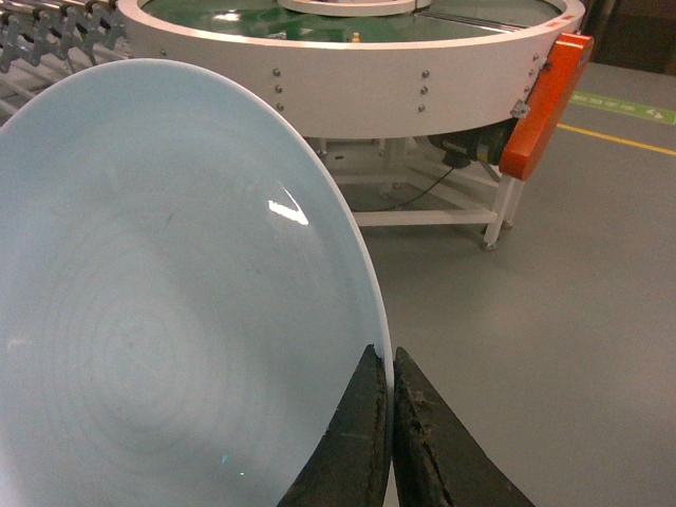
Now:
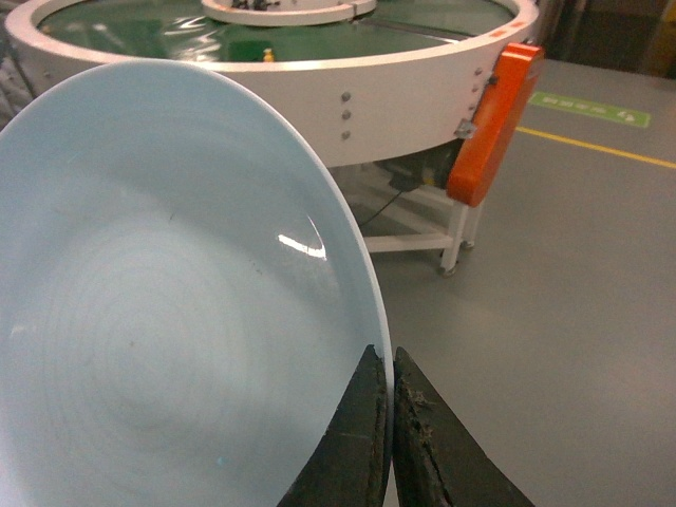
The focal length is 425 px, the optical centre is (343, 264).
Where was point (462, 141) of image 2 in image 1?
[516, 120]
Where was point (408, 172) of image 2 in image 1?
[462, 149]
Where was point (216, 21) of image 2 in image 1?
[292, 11]
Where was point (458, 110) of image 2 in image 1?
[515, 91]
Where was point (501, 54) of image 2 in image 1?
[555, 42]
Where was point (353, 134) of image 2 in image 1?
[427, 108]
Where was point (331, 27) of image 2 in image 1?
[396, 19]
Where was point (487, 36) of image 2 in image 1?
[542, 26]
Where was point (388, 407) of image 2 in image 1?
on the gripper
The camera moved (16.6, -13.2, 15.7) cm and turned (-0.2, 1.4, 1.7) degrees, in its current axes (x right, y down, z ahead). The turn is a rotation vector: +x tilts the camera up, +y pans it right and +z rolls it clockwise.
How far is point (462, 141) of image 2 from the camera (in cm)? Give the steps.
In image 1: (516, 120)
Lens distortion: small
Corrected for the turn = (516, 120) rotated by (0.2, -1.4, -1.7) degrees = (500, 115)
Parallax in x = 500 - 462 = 38 px
Pixels from centre = 500 - 343 = 157 px
Depth = (focal length × move right - pixels from centre × move ahead) / parallax = (425 × 16.6 - 157 × 15.7) / 38 = (7055 - 2464.9) / 38 = 4590.1 / 38 = 120.8 cm
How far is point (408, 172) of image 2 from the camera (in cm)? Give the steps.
In image 1: (462, 149)
Lens distortion: small
Corrected for the turn = (462, 149) rotated by (0.2, -1.4, -1.7) degrees = (448, 145)
Parallax in x = 448 - 408 = 40 px
Pixels from centre = 448 - 343 = 105 px
Depth = (focal length × move right - pixels from centre × move ahead) / parallax = (425 × 16.6 - 105 × 15.7) / 40 = (7055 - 1648.5) / 40 = 5406.5 / 40 = 135.2 cm
